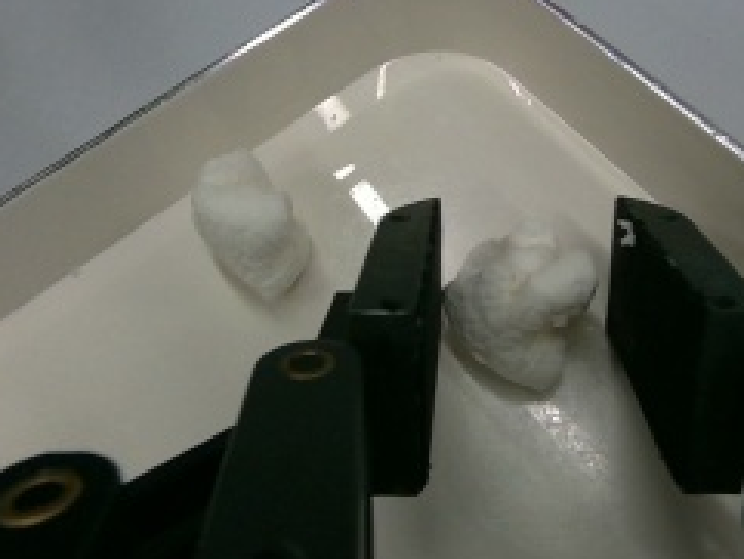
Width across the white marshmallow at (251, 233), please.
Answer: 0.6 inches
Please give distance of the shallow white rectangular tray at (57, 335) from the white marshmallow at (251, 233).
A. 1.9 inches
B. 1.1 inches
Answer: A.
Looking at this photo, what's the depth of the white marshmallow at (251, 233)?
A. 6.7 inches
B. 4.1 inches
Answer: B.
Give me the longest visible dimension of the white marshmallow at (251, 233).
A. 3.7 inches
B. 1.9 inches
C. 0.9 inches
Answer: C.
